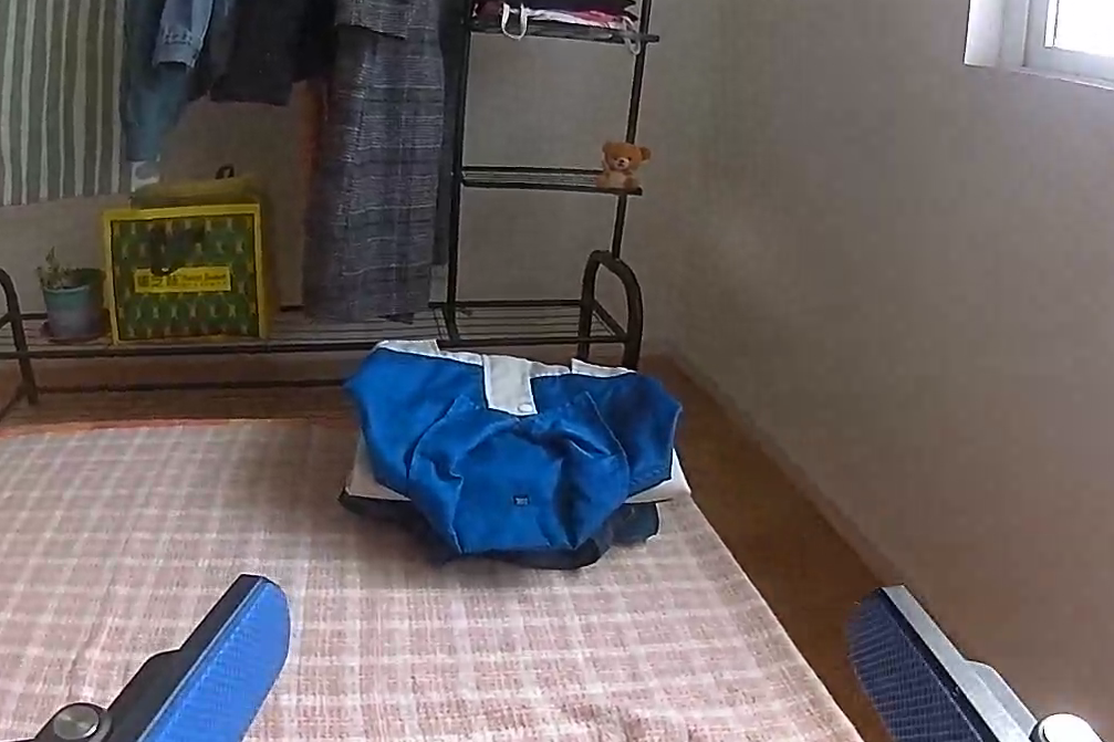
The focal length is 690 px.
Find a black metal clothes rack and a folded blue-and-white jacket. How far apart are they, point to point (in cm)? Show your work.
Black metal clothes rack: pixel (457, 183), depth ≈ 127.2 cm
Folded blue-and-white jacket: pixel (517, 456), depth ≈ 63.3 cm
Difference across the image ≈ 48.6 cm
Depth difference = 127.2 - 63.3 = 63.9 cm
Total distance = √(difference across the image² + depth difference²) = √(48.6² + 63.9²) = 80.3 cm
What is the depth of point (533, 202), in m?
1.64
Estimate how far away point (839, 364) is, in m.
1.27
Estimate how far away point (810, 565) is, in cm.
117.6
